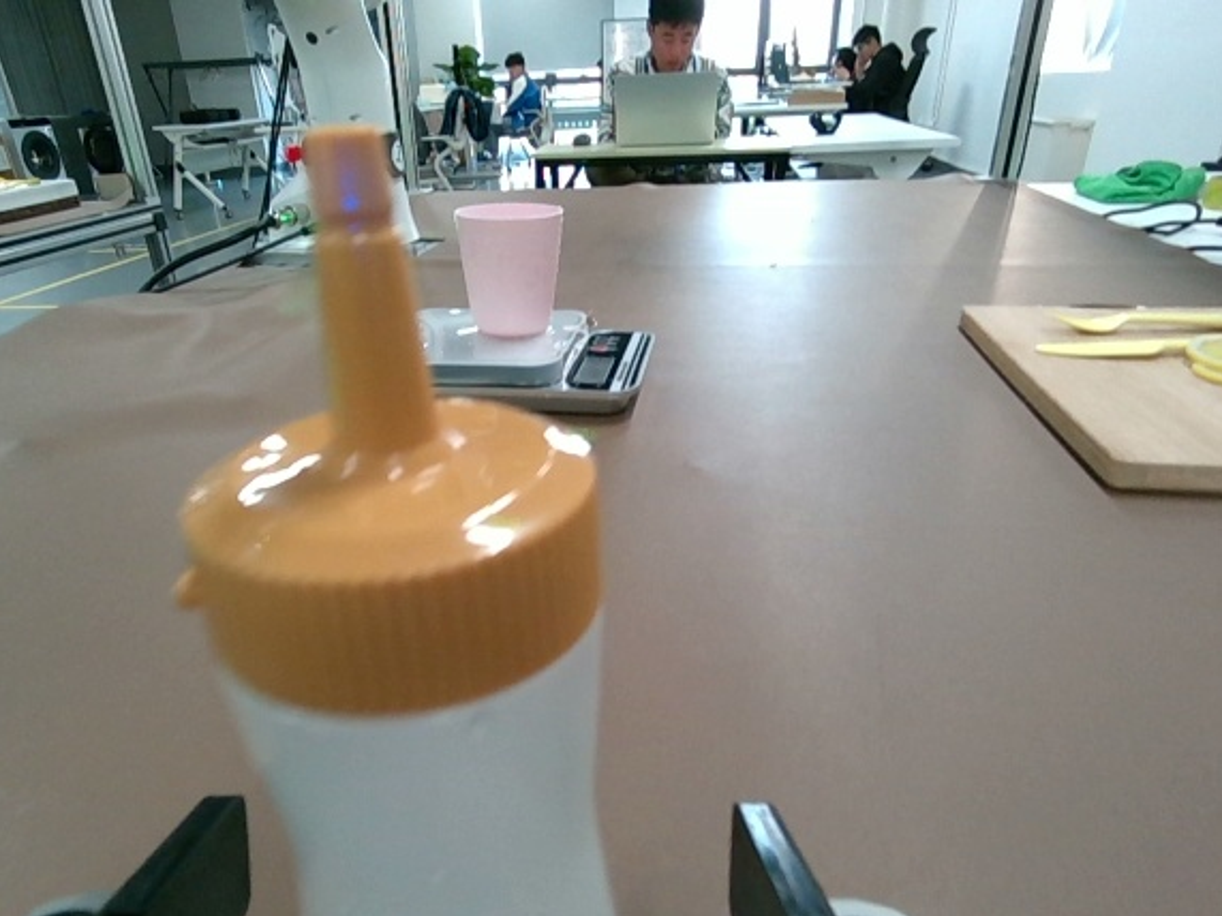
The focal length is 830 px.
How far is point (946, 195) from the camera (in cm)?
140.9
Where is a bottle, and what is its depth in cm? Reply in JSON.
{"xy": [390, 578], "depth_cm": 8.4}
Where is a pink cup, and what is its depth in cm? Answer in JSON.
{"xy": [510, 240], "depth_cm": 54.9}
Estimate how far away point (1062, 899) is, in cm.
22.2
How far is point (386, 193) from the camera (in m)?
0.093
